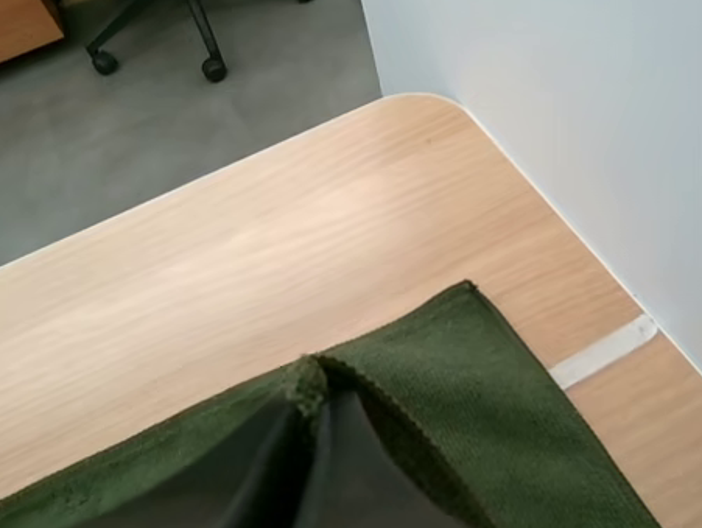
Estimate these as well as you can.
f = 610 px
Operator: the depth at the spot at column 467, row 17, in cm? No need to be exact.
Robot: 30cm
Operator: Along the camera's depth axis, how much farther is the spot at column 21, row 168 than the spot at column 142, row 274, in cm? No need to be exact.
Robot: 129cm
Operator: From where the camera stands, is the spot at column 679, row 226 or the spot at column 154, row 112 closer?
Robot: the spot at column 679, row 226
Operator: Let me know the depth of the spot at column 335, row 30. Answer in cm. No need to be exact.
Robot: 172cm
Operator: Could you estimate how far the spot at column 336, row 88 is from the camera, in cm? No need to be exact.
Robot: 156cm
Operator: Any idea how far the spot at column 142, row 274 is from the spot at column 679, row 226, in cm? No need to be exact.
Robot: 28cm
